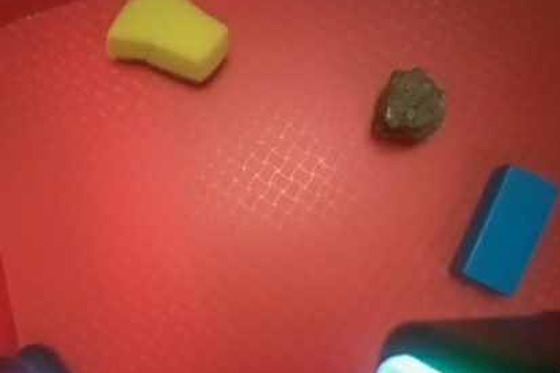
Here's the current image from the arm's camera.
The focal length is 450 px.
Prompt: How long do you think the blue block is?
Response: A ruler laid along the blue block would read about 6.3 cm.

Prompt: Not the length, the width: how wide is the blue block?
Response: Side to side, the width of the blue block is about 3.3 cm.

